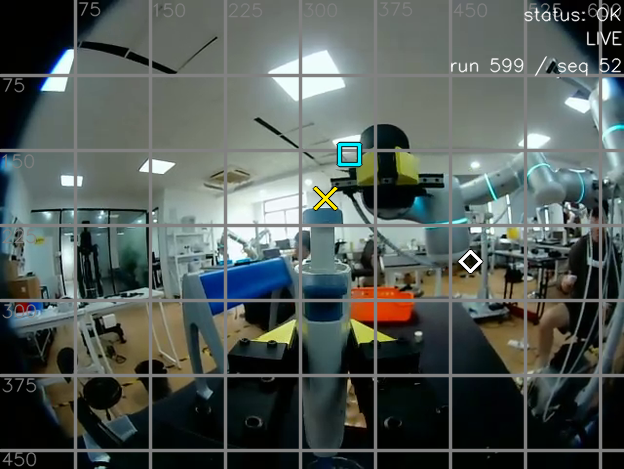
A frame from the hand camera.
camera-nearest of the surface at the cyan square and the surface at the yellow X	surface at the cyan square
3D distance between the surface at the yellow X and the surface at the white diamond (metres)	4.3
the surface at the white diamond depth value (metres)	4.1
